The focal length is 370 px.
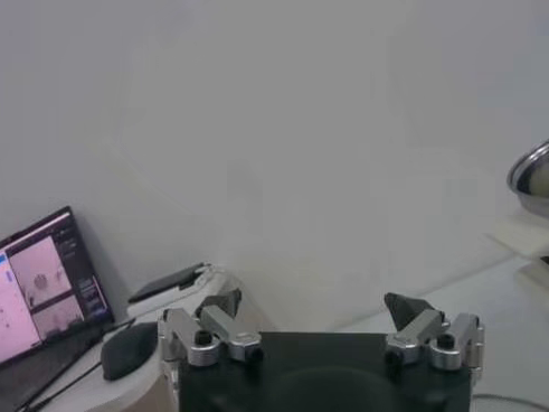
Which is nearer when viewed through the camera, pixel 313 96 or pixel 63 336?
pixel 313 96

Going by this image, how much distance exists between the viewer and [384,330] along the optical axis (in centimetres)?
61.8

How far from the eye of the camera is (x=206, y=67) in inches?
25.93

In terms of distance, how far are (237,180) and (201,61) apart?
219mm

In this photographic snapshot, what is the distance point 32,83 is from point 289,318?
0.67 meters

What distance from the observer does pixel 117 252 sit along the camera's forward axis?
77.5cm

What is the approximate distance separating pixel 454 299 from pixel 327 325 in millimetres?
243

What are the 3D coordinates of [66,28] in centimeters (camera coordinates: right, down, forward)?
(-38.0, -32.5, 69.9)

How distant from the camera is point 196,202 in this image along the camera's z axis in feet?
2.34

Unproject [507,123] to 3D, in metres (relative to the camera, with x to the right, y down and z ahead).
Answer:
(0.384, -0.135, 0.577)

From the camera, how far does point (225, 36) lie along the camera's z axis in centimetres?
64.2

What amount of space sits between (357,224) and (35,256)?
2.157 ft

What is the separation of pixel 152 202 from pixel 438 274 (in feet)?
1.83

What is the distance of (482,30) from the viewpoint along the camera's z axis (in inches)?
21.87

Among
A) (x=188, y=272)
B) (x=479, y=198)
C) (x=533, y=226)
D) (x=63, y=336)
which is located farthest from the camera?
(x=63, y=336)

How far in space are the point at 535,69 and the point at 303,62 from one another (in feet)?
1.22

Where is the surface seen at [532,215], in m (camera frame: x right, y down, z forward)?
(0.240, 0.009, 0.323)

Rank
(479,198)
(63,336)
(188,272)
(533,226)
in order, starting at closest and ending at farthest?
(533,226)
(479,198)
(188,272)
(63,336)

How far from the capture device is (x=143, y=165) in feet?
2.36

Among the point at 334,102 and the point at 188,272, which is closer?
the point at 334,102

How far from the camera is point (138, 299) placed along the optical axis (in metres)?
0.72

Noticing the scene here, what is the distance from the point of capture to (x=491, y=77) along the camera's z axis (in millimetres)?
567
